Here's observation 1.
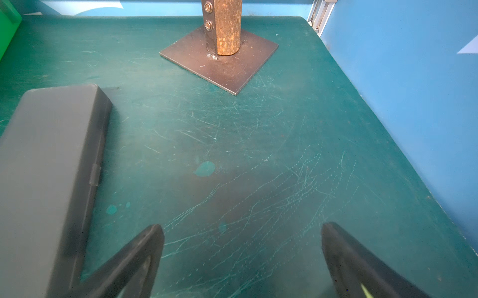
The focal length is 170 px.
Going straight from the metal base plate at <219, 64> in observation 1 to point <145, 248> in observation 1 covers nine inches.
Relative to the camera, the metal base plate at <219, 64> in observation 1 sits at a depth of ten inches.
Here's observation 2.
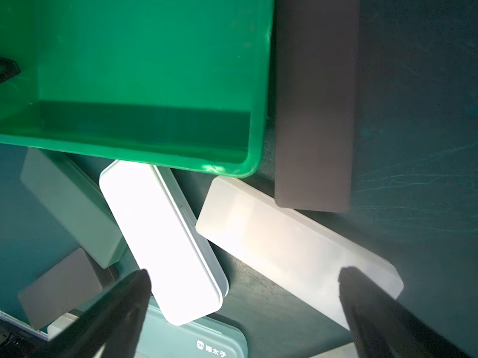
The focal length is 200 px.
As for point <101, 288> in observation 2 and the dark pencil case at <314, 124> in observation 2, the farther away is point <101, 288> in observation 2.
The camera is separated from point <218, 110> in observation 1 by eight inches.
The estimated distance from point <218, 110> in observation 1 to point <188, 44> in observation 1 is six inches.
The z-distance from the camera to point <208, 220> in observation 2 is nine inches.
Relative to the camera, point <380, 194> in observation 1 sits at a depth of seven inches.
